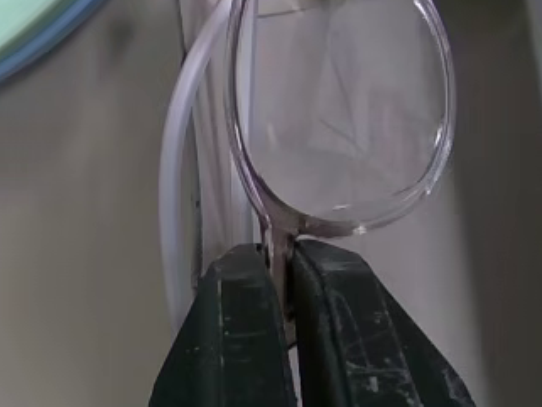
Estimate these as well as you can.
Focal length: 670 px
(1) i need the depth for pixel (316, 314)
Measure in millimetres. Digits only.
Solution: 78
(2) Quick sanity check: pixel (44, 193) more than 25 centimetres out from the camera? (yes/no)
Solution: No
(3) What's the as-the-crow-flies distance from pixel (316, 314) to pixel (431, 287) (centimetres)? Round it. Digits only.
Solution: 8
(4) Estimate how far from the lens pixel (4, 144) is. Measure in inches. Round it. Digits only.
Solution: 8
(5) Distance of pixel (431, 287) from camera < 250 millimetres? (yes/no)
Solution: Yes
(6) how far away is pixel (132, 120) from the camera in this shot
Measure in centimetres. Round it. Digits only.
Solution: 18
